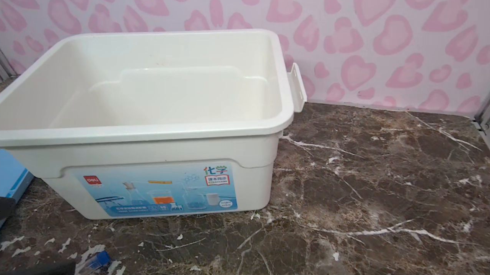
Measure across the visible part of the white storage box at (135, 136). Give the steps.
Real size ≈ 25.9 cm
Opposite edges: (133, 33), (138, 216)
Size in the image = √((138 - 133)² + (216 - 33)²) = 183 px
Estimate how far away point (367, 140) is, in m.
0.497
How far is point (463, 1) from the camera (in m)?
0.453
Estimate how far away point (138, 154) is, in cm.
27.2
